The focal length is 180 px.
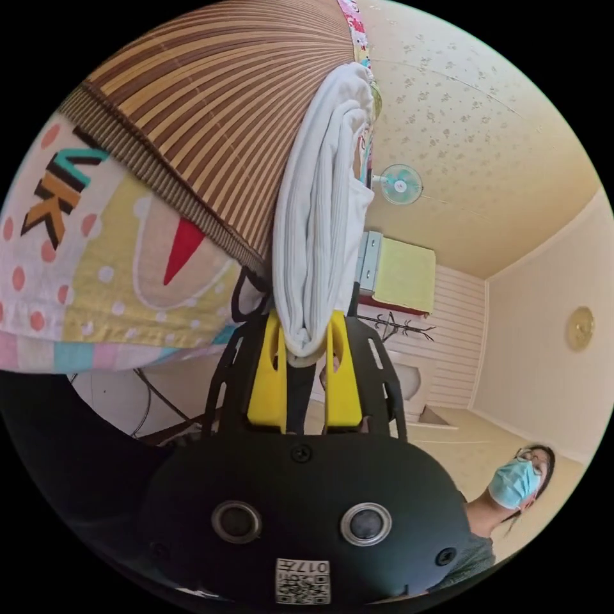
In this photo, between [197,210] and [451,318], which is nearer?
[197,210]

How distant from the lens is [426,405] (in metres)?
2.341

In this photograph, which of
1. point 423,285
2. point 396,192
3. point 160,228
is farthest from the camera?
point 423,285

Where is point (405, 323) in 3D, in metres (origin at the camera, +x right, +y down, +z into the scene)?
(1.490, 0.147, 2.583)

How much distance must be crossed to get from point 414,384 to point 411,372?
21.3 cm

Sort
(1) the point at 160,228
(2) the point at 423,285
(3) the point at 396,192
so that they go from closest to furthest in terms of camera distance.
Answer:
(1) the point at 160,228 → (3) the point at 396,192 → (2) the point at 423,285

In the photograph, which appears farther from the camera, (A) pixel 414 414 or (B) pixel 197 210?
(A) pixel 414 414

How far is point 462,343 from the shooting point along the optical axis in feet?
7.851

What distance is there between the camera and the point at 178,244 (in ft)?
0.249

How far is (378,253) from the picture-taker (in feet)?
7.856

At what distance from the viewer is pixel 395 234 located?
7.937 ft

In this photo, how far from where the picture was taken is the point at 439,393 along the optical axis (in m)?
2.334

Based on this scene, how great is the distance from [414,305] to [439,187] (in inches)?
62.47

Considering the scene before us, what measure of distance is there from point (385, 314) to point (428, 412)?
1.688m

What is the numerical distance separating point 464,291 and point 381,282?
179.1cm

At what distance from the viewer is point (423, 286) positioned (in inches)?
92.02

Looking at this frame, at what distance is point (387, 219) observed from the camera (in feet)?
7.110

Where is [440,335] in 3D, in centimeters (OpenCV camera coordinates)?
(214.3, 35.4, 248.8)

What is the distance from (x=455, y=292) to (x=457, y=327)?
627 mm

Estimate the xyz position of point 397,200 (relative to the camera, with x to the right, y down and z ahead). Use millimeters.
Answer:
(807, -1050, 1361)

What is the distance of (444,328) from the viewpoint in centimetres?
249.5

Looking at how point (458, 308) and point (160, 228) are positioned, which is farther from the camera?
point (458, 308)

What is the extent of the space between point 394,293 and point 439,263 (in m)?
1.300
